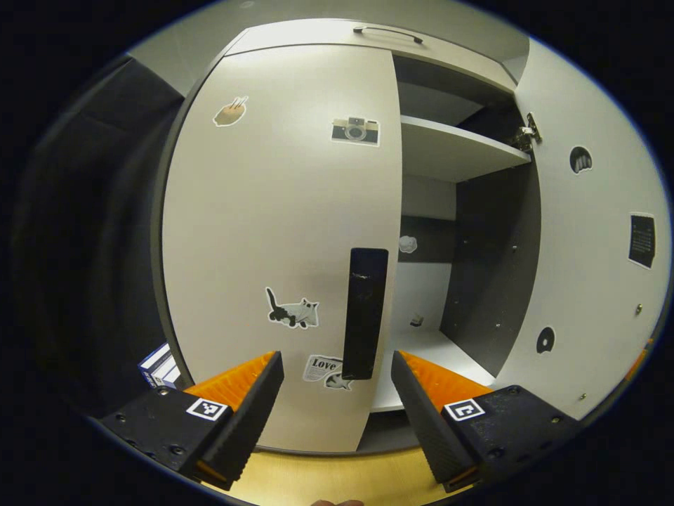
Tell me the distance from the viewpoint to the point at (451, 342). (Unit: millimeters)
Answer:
The point at (451, 342) sits about 454 millimeters away.
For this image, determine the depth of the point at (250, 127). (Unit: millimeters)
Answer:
Looks like 189 millimeters.
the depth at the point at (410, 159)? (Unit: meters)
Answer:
Somewhere near 0.366 meters.
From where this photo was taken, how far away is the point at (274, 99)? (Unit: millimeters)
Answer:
The camera is 186 millimeters from the point at (274, 99).
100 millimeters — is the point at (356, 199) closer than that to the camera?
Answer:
Nope
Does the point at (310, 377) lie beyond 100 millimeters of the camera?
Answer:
Yep
